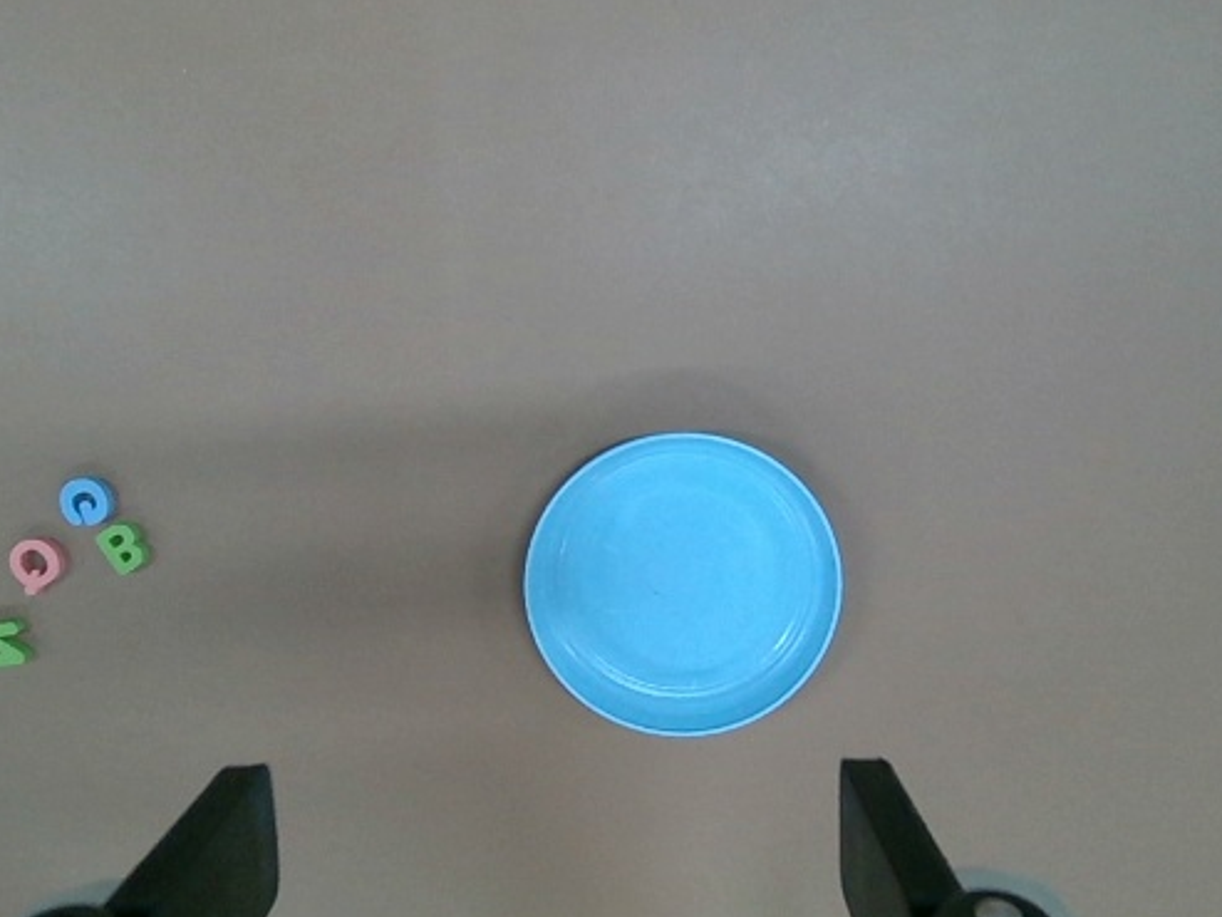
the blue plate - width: 197 mm
